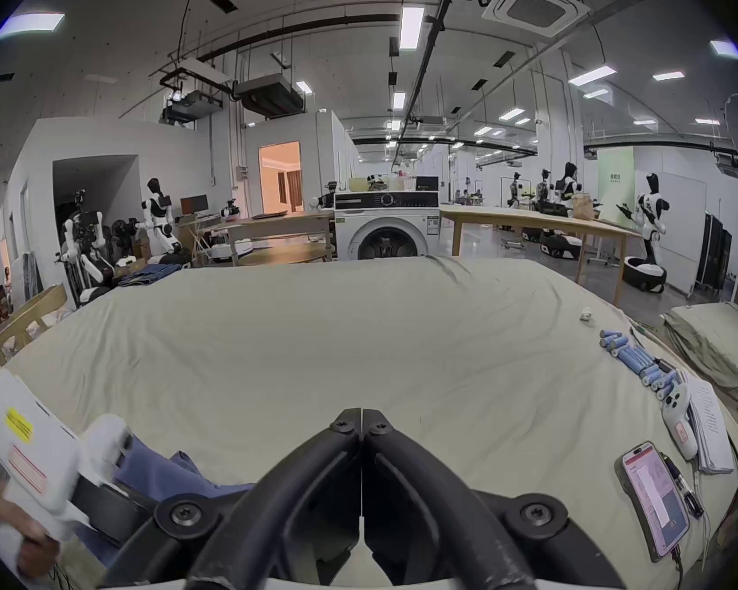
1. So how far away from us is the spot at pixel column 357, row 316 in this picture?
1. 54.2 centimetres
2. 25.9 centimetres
1. 54.2 centimetres
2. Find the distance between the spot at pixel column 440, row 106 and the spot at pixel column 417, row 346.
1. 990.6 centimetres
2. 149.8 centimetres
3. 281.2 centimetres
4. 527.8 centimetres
1. 990.6 centimetres
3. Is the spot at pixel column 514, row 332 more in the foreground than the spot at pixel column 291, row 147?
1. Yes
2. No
1. Yes
